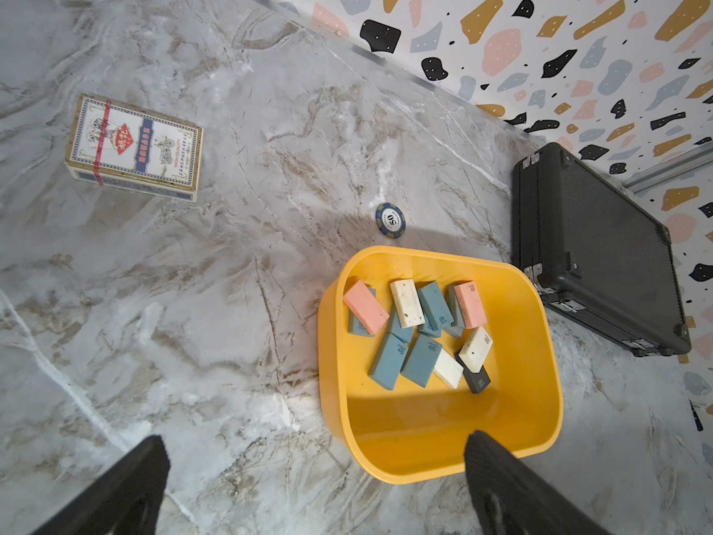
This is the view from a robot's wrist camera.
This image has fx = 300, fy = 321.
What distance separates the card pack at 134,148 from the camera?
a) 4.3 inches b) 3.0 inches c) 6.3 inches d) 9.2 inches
d) 9.2 inches

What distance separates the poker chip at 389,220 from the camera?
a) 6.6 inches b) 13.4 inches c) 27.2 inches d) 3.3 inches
b) 13.4 inches

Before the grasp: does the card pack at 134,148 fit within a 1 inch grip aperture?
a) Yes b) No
b) No

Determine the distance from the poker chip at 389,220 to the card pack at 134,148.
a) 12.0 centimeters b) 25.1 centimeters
b) 25.1 centimeters

